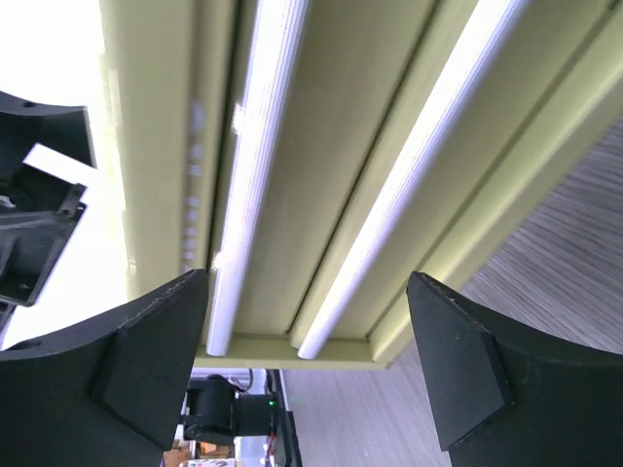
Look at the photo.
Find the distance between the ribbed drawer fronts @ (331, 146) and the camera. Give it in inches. 6.3 inches
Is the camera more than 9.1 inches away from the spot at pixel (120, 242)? No
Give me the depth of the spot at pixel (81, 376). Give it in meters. 0.069 meters
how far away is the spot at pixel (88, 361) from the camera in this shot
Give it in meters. 0.071 meters
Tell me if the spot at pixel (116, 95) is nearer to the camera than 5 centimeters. No
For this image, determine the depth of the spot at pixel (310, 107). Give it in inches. 5.8 inches
